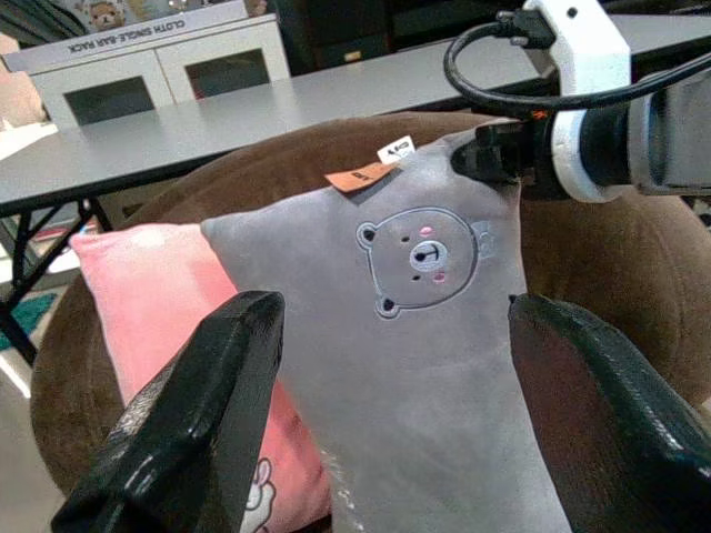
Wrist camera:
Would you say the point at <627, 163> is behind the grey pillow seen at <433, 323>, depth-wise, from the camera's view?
no
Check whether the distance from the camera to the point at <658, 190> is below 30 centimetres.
yes
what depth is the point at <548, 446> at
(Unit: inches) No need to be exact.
3 inches
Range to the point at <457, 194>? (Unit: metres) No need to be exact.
0.33 metres
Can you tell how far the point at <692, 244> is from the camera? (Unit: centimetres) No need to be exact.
54 centimetres
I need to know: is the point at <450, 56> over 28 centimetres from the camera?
no
